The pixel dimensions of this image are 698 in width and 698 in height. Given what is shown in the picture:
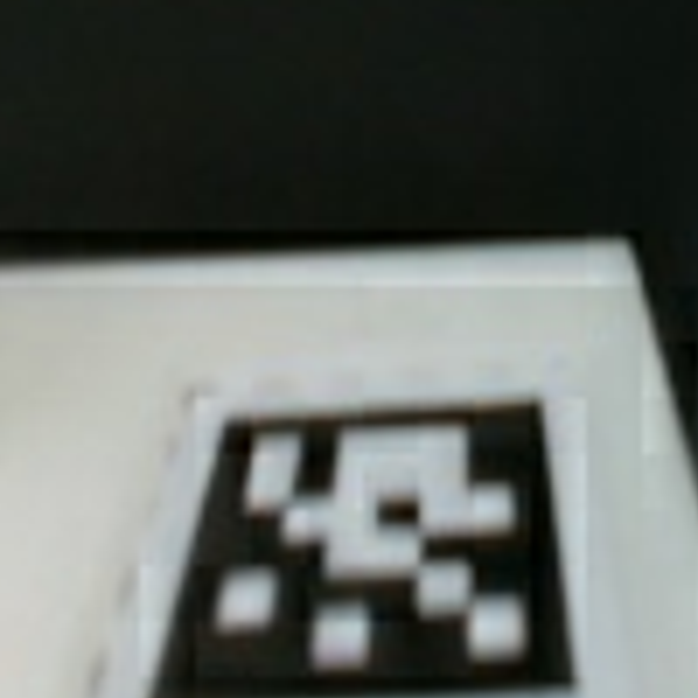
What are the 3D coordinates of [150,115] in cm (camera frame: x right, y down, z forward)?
(-1.6, -1.1, 9.4)

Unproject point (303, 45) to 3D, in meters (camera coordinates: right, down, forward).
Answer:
(-0.004, -0.014, 0.092)

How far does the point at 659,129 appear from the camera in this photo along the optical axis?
90mm

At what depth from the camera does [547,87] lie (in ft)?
0.297

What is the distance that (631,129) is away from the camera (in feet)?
0.297

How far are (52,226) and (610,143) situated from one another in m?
0.047

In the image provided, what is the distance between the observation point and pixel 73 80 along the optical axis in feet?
0.309

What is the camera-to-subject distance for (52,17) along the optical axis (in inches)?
3.68

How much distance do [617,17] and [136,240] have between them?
0.042 meters

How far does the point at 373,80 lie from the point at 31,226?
3.0 cm

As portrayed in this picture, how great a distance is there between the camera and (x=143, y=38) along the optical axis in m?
0.093

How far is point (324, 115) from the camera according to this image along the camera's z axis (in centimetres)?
9.3

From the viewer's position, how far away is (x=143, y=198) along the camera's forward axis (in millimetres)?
96

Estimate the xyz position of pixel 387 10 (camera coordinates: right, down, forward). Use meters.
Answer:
(0.003, -0.016, 0.091)

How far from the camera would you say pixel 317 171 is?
3.69 inches
